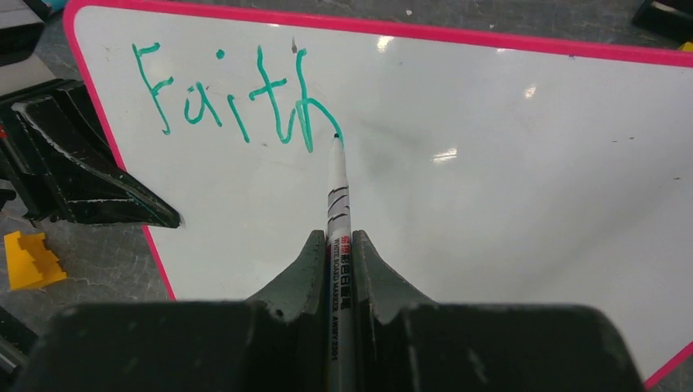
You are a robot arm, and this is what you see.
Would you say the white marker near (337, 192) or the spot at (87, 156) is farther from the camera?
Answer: The spot at (87, 156)
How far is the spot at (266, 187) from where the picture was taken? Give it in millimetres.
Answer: 237 mm
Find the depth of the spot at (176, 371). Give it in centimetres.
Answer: 3 cm
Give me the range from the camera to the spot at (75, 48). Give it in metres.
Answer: 0.21 m
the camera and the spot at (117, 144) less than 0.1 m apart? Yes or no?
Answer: No
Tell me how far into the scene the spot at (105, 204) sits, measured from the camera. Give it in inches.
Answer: 11 in
